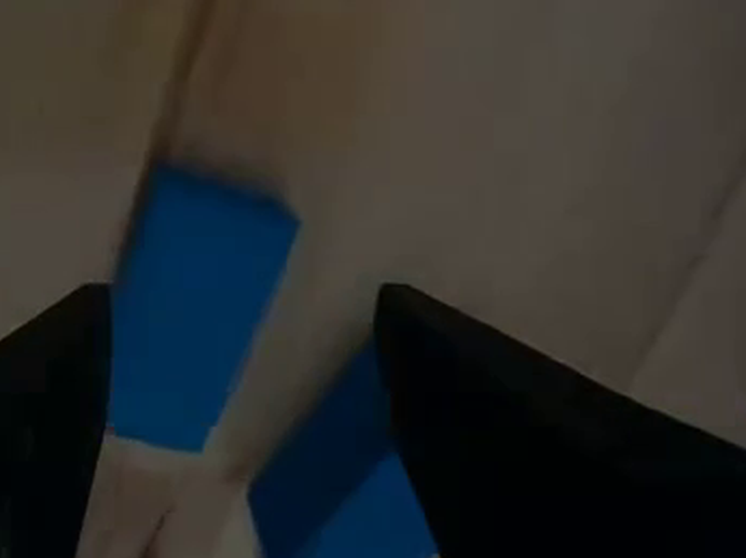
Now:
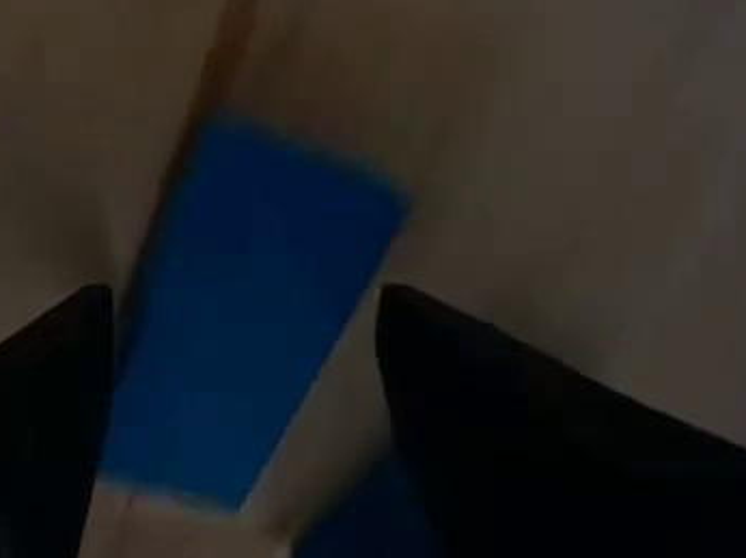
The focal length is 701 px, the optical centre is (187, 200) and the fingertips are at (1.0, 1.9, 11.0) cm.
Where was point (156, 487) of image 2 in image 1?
[134, 442]
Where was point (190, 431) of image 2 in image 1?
[159, 397]
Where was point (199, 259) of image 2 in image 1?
[156, 271]
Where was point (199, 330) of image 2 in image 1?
[160, 322]
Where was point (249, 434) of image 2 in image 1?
[203, 398]
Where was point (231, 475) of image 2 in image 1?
[192, 429]
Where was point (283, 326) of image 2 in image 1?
[220, 314]
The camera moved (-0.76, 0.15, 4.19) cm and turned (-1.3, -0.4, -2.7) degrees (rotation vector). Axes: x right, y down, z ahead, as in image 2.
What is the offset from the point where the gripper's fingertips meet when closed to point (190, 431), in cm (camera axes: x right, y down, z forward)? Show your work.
Match in image 1: (159, 397)
Lens distortion: small
Corrected for the turn = (159, 397) rotated by (1.3, 0.4, 2.7) degrees = (155, 378)
Parallax in y = 378 - 431 = -53 px
Pixels from centre = 378 - 200 = 178 px
Depth = (focal length * move down - pixels from centre * move ahead) / parallax = (701 * 0.15 - 178 * 4.19) / (-53) = (105.15 - 745.82) / (-53) = -640.67 / (-53) = 12.1 cm
Right of the camera = (x - centre x) * depth / focal length = (190 - 187) * 12.1 / 701 = 0.1 cm
Down from the camera = (y - centre y) * depth / focal length = (431 - 200) * 12.1 / 701 = 4.0 cm
Offset = (right, down, depth) - fingertips = (0.1, 4.0, 12.1) - (1.0, 1.9, 11.0) = (-0.9, 2.1, 1.1) cm
Between the fingers? no
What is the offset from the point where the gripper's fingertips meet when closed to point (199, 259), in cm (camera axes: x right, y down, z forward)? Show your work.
Match in image 1: (156, 271)
Lens distortion: small
Corrected for the turn = (156, 271) rotated by (1.3, 0.4, 2.7) degrees = (158, 254)
Parallax in x = 158 - 199 = -41 px
Pixels from centre = 158 - 187 = -29 px
Depth = (focal length * move right - pixels from centre * move ahead) / parallax = (701 * (-0.76) - (-29) * 4.19) / (-41) = (-532.76 - (-121.51)) / (-41) = -411.25 / (-41) = 10.0 cm
Right of the camera = (x - centre x) * depth / focal length = (199 - 187) * 10.0 / 701 = 0.2 cm
Down from the camera = (y - centre y) * depth / focal length = (259 - 200) * 10.0 / 701 = 0.8 cm
Offset = (right, down, depth) - fingertips = (0.2, 0.8, 10.0) - (1.0, 1.9, 11.0) = (-0.8, -1.1, -1.0) cm
Between the fingers? maybe
